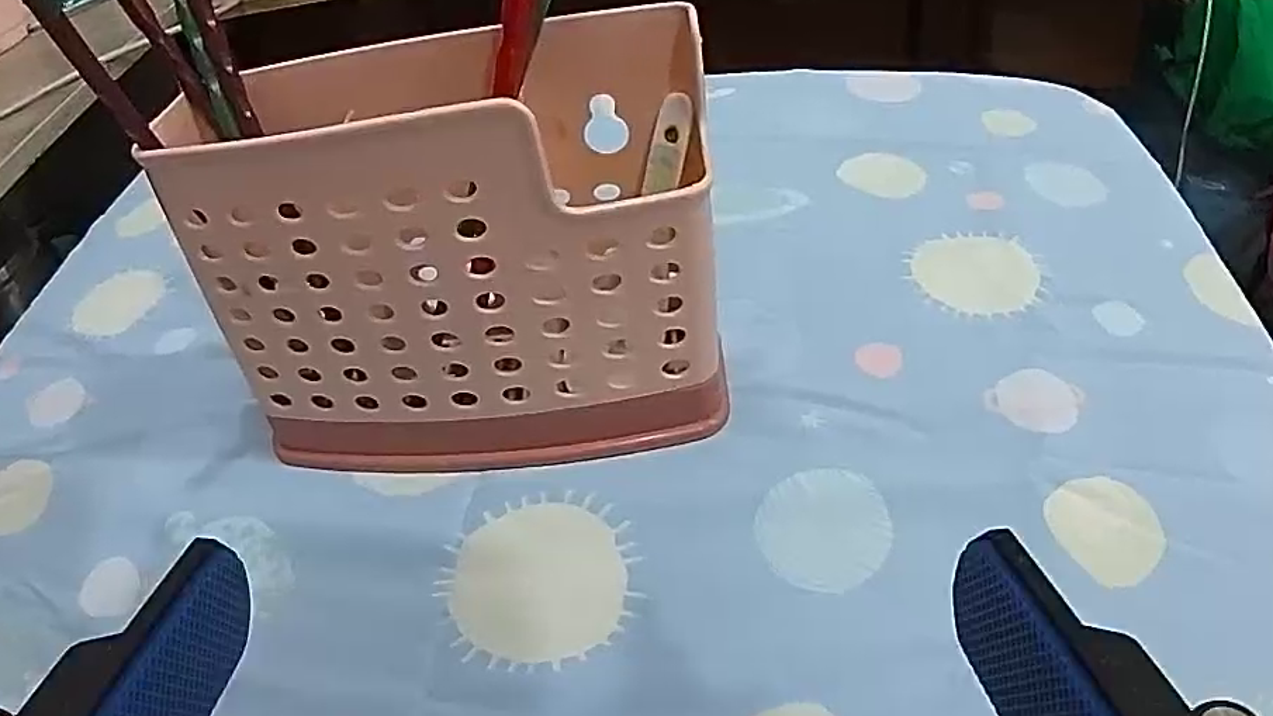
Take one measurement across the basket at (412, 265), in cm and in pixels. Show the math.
Actual span ≈ 16.0 cm
Edges: (409, 40), (471, 469)
Span in pixels = sqrt((471 - 409)^2 + (469 - 40)^2) = 433 px
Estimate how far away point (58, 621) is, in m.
0.283
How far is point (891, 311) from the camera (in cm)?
36.2
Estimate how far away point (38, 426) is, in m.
0.371
